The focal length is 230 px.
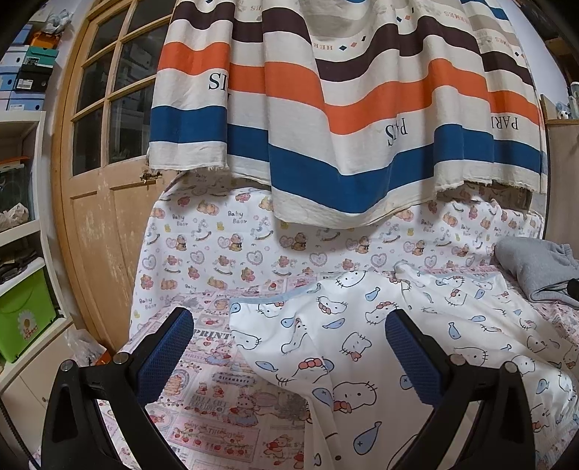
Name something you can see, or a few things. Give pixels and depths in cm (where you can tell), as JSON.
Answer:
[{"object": "striped curtain", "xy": [344, 107], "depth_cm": 35.8}, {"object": "green bin", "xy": [22, 315]}, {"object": "wooden door", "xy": [100, 182], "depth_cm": 61.7}, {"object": "printed bed sheet", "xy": [215, 396], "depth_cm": 16.4}]

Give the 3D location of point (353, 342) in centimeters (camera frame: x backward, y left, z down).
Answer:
(-23.3, -7.4, 12.2)

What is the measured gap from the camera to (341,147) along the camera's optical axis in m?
0.354

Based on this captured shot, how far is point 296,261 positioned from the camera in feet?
1.499

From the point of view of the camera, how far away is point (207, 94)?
0.319m

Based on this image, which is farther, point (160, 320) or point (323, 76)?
point (323, 76)

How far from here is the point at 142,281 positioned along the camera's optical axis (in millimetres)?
412

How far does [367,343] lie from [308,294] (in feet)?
0.374

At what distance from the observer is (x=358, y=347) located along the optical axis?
222 millimetres

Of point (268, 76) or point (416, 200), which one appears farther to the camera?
point (416, 200)

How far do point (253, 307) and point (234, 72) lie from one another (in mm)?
452

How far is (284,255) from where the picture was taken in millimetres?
455

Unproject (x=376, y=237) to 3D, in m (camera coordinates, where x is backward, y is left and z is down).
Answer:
(-0.441, -0.177, 0.004)

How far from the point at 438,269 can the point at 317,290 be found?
0.300 meters

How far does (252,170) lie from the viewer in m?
0.445

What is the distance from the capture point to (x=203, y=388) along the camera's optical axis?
172 millimetres

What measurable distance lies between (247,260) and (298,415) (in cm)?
34.3

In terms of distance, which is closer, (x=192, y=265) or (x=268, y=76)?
(x=268, y=76)
